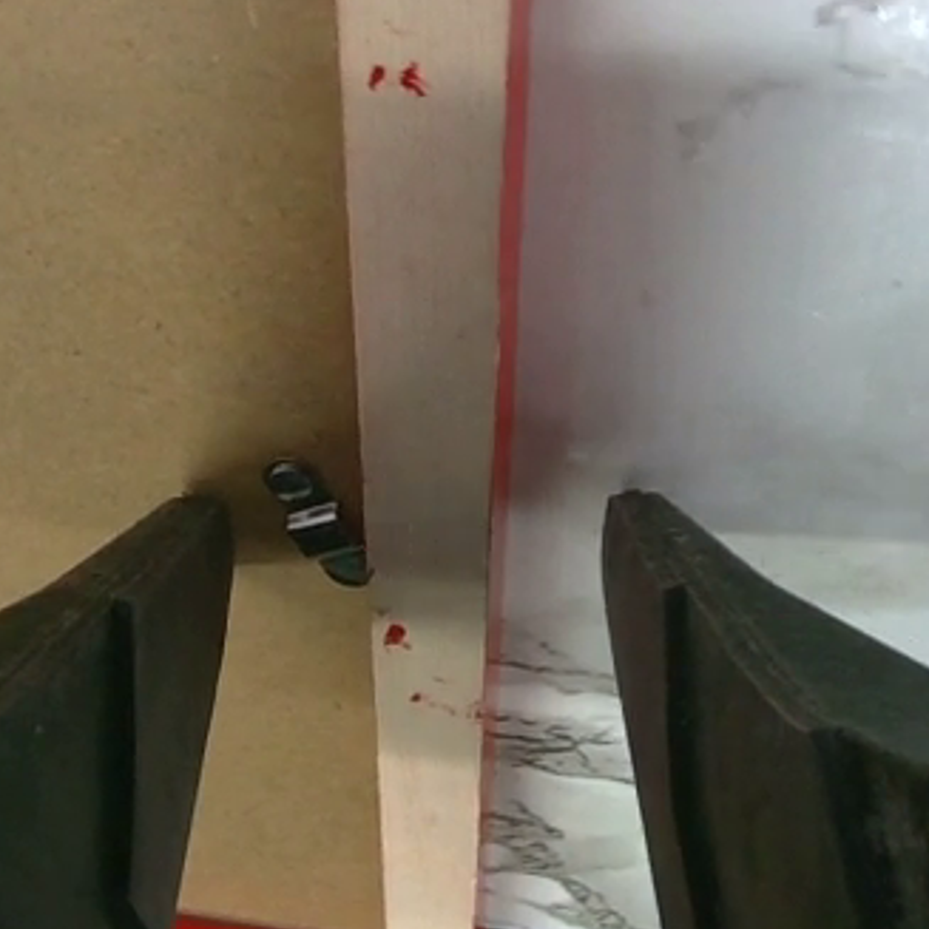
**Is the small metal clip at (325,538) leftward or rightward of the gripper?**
It's left for the small metal clip at (325,538).

